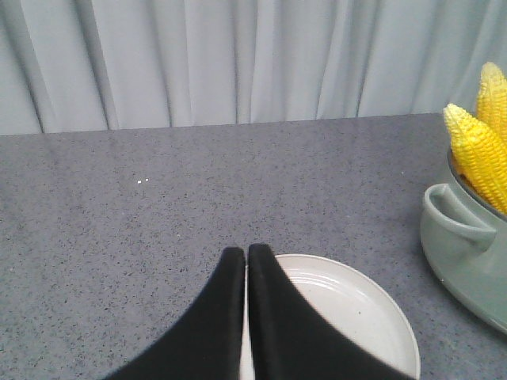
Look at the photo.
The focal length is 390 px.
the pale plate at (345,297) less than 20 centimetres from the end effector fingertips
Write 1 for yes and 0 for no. 0
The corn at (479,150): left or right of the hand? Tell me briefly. Easy: right.
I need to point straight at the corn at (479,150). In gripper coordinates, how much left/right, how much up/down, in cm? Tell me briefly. It's 22.1 centimetres right and 4.1 centimetres down.
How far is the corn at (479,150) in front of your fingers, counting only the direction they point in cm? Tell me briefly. The corn at (479,150): 24.0 centimetres.
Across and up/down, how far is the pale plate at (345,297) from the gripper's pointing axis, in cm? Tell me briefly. Move 11.2 centimetres right and 20.3 centimetres down.
